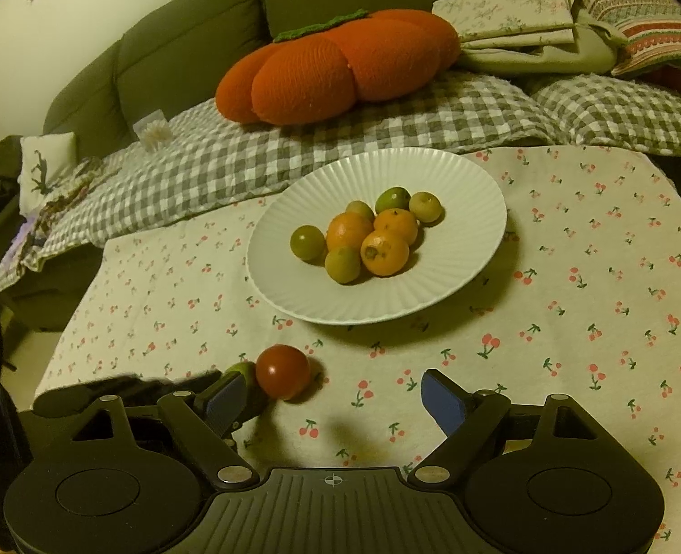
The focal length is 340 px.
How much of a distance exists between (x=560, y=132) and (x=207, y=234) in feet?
1.468

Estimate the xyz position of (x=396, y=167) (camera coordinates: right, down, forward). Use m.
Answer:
(0.055, -0.107, 0.314)

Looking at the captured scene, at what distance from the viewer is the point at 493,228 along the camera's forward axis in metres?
0.214

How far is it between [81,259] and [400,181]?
0.646m

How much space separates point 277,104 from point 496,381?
0.348 m

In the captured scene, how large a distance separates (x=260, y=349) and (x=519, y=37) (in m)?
0.546

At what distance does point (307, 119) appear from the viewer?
0.364 metres

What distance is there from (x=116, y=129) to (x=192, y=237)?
88.3 centimetres

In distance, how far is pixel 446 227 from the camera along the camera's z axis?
258 mm

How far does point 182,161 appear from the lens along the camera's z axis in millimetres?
445

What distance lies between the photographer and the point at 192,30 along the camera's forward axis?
708mm

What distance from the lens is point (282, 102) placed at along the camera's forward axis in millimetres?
342

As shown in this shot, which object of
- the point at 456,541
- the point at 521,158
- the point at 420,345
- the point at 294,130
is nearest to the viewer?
the point at 456,541

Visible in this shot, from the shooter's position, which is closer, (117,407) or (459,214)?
(117,407)

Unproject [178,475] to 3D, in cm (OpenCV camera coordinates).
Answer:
(-3.1, 3.7, 5.0)

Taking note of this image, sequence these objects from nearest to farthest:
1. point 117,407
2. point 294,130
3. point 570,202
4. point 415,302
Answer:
1. point 117,407
2. point 415,302
3. point 570,202
4. point 294,130

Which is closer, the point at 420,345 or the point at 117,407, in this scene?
the point at 117,407

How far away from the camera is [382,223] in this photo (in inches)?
10.18

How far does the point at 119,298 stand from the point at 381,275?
344 mm

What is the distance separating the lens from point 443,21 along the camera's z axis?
13.79 inches

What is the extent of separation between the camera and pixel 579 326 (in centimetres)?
18.1

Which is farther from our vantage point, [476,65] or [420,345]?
[476,65]

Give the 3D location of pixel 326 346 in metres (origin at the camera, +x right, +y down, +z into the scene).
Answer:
(-0.010, 0.049, 0.236)
